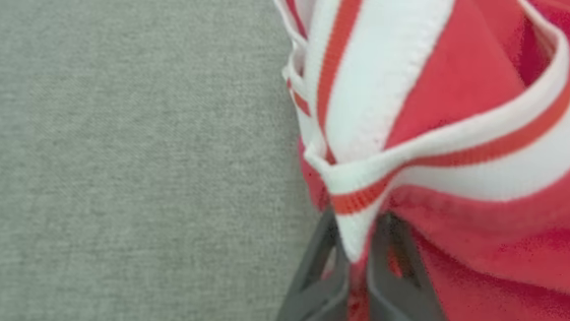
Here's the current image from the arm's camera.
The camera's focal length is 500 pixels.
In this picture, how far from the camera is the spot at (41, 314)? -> Around 11.8 cm.
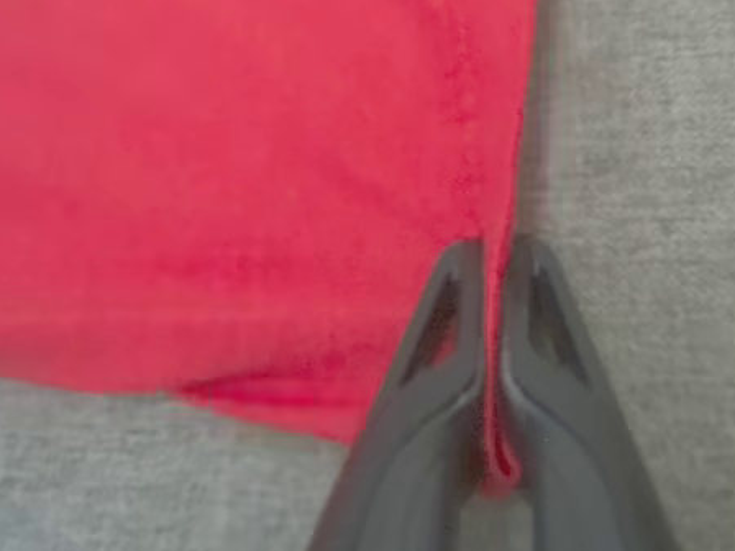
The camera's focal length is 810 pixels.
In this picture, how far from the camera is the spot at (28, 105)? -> Around 14.5 cm.
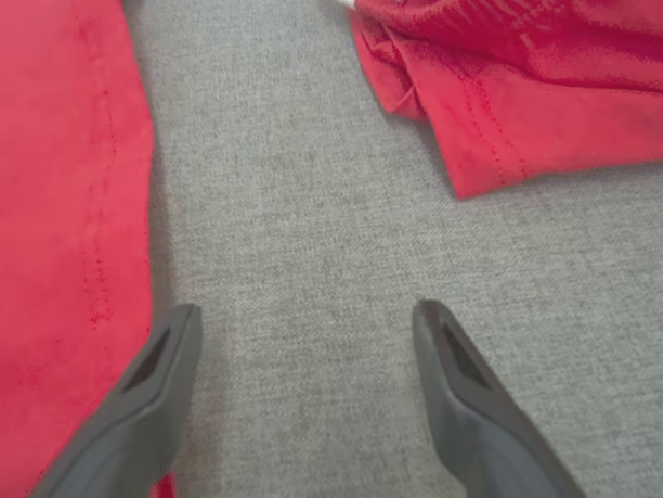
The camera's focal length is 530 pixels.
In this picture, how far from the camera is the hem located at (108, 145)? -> Around 15.6 cm.
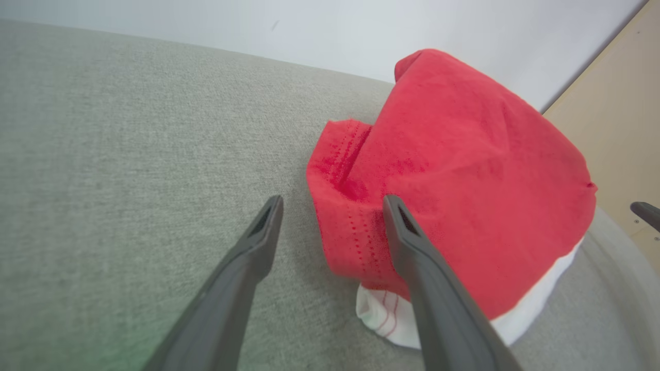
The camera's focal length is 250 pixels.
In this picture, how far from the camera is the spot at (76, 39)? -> Around 16.7 cm.
